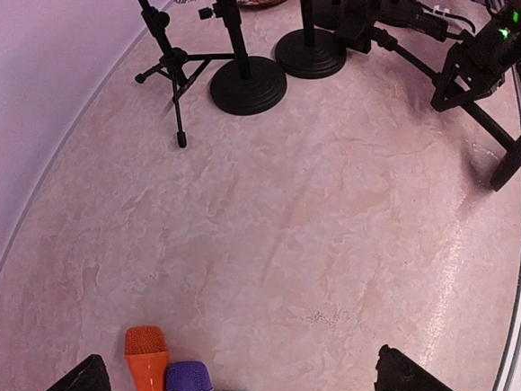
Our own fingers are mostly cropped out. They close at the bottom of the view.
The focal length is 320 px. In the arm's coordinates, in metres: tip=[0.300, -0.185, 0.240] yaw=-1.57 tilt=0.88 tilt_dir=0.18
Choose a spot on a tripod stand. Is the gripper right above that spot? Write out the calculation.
Tripod stand: at (175, 57)
Where the gripper would land: (292, 351)
Gap right in the picture ≈ -0.120 m
Gap up in the picture ≈ 0.369 m
Picture right, in the arm's axes = (cos(yaw), sin(yaw)) = (cos(-1.57), sin(-1.57)) = (0.001, -1.000)
Picture up, in the arm's axes = (-sin(yaw), cos(yaw)) = (1.000, 0.001)
Move = gap right × picture right + gap up × picture up = -0.120 × (0.001, -1.000) + 0.369 × (1.000, 0.001) = (0.369, 0.120) m
Target = tip + move = (0.300, -0.185) + (0.369, 0.120) = (0.669, -0.065) m
Distance to move = √(0.369² + 0.120²) = 0.388 m
Lined up (within 0.02 m)? 0.388 ≥ 0.02, so no
